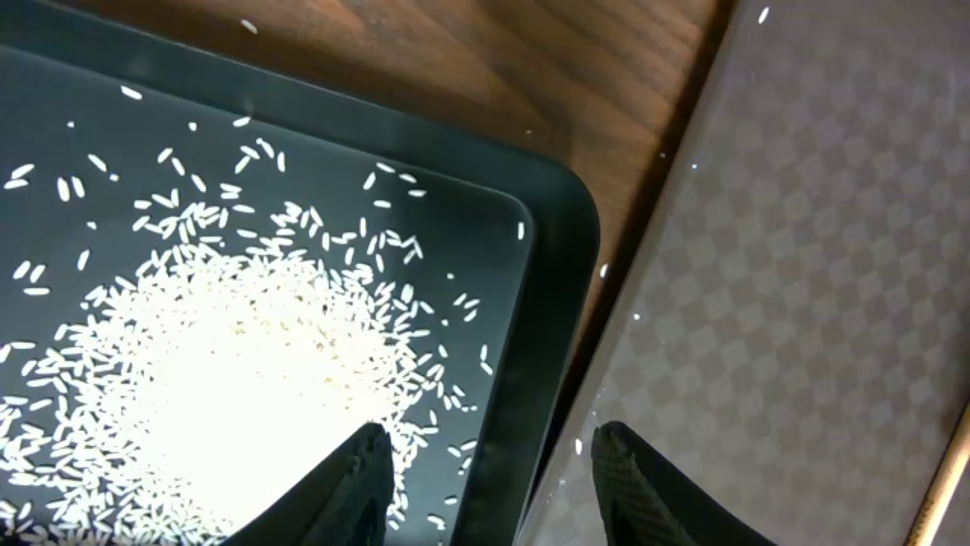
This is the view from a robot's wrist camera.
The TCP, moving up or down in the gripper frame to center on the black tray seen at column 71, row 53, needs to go 6.7 centimetres up.
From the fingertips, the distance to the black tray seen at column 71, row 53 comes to 17.6 centimetres.
